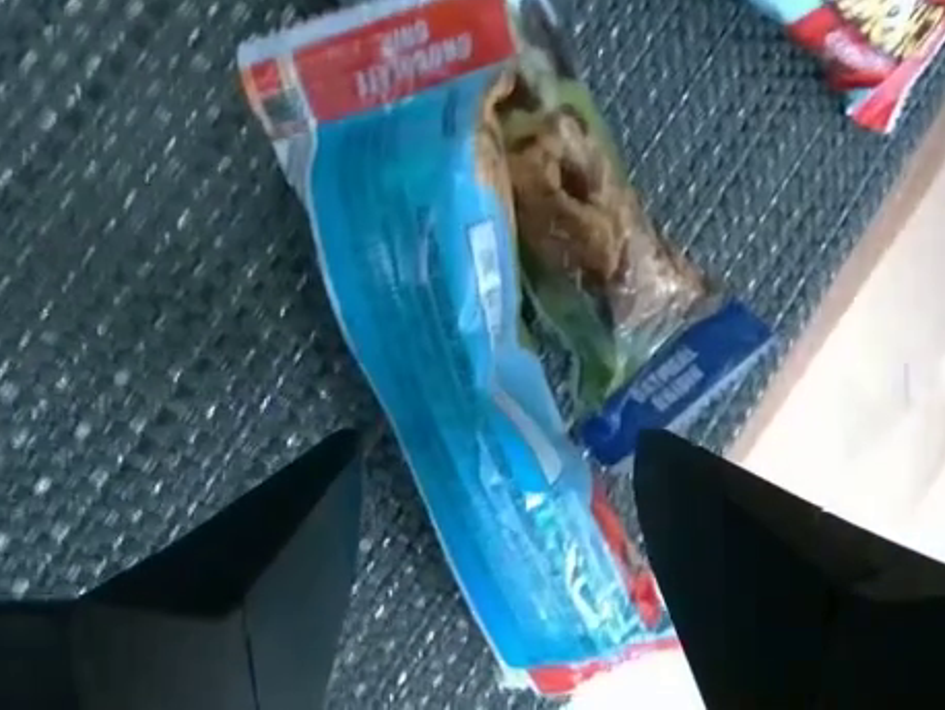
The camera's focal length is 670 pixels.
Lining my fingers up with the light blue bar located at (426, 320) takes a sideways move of 0.5 inches left.
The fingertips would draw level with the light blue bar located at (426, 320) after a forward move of 0.2 inches.
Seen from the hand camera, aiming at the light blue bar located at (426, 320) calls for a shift up.
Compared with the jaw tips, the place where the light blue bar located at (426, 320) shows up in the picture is higher.
